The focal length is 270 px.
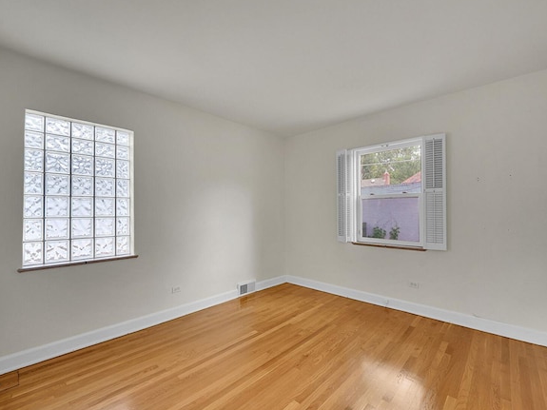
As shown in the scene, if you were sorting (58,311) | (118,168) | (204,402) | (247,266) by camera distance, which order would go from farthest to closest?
1. (247,266)
2. (118,168)
3. (58,311)
4. (204,402)

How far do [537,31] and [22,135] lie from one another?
4288 mm

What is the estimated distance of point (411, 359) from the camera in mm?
2444

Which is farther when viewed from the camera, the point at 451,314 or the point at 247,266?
the point at 247,266

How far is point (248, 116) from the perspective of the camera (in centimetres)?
393

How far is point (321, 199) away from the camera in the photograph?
4.53m

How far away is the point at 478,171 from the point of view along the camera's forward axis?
3088 mm

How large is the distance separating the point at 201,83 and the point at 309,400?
9.98 ft

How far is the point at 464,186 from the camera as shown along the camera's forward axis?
10.4 feet

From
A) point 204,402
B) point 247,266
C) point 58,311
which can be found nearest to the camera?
point 204,402

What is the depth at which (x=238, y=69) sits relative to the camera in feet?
8.57

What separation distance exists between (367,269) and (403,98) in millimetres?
2337

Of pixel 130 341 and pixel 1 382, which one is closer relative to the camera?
pixel 1 382

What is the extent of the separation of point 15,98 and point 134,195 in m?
1.28

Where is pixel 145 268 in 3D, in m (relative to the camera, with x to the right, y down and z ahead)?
(-1.49, 0.74, 3.05)

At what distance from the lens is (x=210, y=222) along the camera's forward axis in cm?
379

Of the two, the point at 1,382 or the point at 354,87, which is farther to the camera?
the point at 354,87

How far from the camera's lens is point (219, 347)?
8.55 feet

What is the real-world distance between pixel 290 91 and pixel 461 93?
78.1 inches

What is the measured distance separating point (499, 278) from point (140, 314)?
3.97 m

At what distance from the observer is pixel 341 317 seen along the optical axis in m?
3.36

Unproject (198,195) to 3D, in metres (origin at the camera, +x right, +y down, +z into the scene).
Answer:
(-1.03, -0.13, 3.63)

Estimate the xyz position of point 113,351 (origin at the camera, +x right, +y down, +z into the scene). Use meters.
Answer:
(-1.54, 1.41, 2.51)
